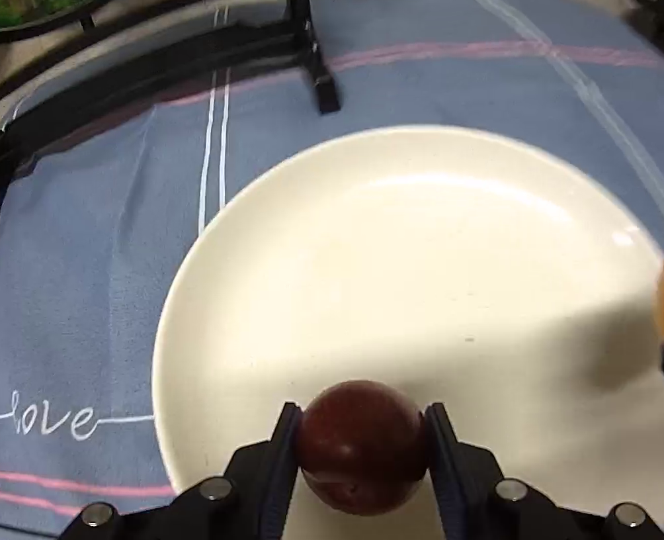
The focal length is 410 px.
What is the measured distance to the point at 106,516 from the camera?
0.200ft

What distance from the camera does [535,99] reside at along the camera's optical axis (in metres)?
0.272

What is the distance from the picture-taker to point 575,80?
0.927 feet

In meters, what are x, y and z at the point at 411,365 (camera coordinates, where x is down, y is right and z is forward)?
(0.043, 0.036, 0.178)

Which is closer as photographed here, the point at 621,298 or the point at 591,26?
the point at 621,298

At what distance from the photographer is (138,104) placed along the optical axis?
1.102ft

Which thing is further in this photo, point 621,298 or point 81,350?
point 81,350

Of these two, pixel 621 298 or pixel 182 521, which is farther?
pixel 621 298

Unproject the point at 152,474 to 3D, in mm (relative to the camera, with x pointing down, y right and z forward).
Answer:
(96, -89, 165)

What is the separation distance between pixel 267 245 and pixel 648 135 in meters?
0.308

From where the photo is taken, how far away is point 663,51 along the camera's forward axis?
0.701 m

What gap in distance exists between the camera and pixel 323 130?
287mm

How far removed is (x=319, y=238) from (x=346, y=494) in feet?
0.463

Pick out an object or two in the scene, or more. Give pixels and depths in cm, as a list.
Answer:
- white plate (428,260): 20.5 cm
- dark red round fruit (360,455): 9.2 cm

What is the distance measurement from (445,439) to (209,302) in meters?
0.130

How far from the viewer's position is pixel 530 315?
18.3 cm

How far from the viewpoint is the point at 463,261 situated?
20.3 cm

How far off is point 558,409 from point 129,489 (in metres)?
0.210
